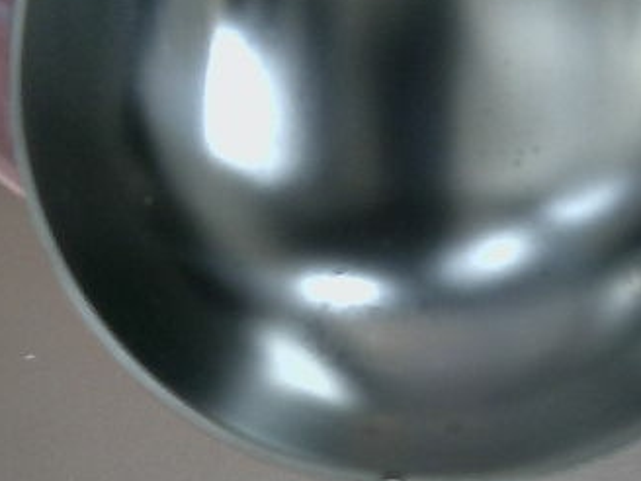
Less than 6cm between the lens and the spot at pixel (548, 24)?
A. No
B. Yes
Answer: A
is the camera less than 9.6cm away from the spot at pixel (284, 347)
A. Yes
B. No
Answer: B
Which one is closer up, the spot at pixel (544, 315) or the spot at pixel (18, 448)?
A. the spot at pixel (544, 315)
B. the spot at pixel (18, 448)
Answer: A
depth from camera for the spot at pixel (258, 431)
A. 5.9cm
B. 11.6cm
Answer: B
